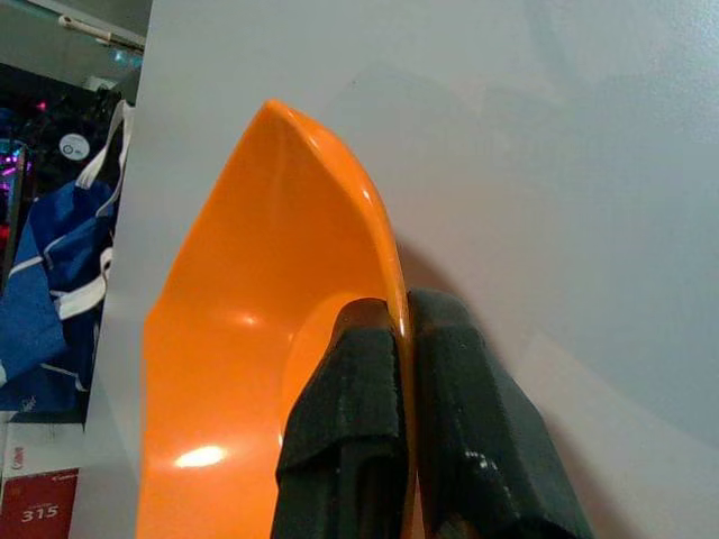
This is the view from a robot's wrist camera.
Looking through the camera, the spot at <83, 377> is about 71.5 cm away.
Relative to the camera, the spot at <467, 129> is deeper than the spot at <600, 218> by 3.6 cm.
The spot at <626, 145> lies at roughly 11.0 cm from the camera.
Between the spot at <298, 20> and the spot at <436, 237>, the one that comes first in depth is the spot at <436, 237>.
